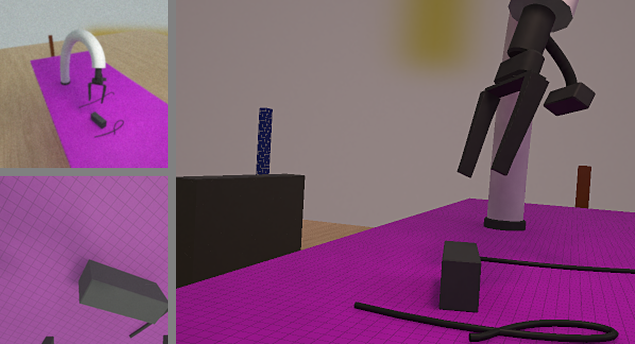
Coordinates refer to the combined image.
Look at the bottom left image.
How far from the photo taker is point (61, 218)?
21.5 centimetres

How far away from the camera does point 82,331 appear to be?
308 millimetres

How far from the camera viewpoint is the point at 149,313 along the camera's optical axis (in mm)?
228

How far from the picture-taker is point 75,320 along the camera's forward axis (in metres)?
0.29

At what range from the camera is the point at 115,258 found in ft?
0.80

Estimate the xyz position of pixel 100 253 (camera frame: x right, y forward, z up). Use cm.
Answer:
(2.2, 23.9, 0.8)

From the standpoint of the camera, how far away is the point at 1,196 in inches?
7.93

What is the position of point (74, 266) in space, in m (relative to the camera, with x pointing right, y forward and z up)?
(-0.012, 0.246, -0.008)

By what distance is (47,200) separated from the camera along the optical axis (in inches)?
8.06

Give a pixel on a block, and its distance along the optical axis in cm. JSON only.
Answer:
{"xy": [121, 293], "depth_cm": 21.0}

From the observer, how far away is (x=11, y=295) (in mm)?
265
